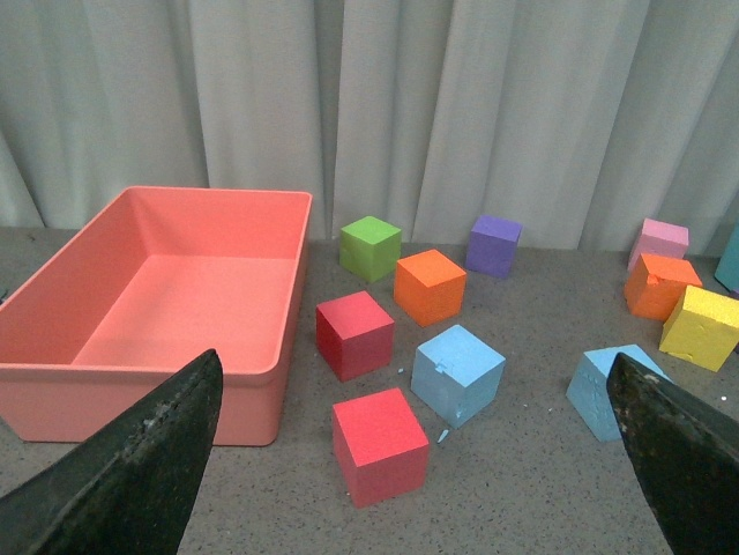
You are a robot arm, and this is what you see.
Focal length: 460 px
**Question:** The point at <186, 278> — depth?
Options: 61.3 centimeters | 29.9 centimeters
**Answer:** 61.3 centimeters

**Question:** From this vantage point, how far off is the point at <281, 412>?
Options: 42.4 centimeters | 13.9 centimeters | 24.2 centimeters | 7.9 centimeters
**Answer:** 42.4 centimeters

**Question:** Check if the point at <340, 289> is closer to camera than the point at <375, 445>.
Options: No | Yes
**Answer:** No

